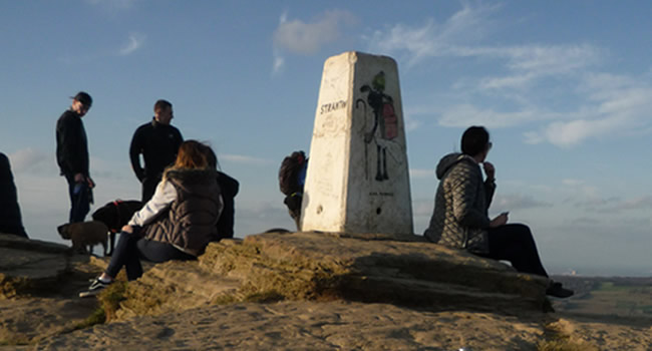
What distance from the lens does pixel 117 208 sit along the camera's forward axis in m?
10.2

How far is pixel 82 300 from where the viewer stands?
282 inches

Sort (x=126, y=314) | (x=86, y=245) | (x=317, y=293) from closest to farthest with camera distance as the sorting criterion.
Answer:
(x=317, y=293), (x=126, y=314), (x=86, y=245)

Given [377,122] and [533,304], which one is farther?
[377,122]

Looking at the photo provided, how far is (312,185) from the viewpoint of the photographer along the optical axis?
809cm

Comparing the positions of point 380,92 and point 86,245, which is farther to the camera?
point 86,245

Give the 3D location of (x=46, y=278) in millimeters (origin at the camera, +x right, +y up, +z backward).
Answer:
(-3557, -1309, -7789)

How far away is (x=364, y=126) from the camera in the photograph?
25.2 feet

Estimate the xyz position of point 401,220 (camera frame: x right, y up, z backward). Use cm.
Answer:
(98, -58, -793)

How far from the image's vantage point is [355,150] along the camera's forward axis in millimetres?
7586

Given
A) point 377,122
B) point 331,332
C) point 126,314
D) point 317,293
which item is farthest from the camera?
point 377,122

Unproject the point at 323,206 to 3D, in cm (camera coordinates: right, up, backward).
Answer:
(-3, -39, -781)

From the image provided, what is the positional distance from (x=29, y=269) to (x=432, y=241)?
539 cm

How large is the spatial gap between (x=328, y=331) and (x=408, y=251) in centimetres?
221

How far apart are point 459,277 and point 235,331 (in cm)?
272

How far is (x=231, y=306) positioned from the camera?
15.4 feet

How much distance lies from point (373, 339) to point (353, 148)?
13.2 ft

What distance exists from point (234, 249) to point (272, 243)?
24.3 inches

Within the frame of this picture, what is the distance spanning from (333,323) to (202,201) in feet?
8.63

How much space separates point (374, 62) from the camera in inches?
313

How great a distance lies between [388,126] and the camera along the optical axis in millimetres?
7891

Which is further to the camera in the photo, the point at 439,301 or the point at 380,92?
the point at 380,92

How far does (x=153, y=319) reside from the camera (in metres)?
4.27
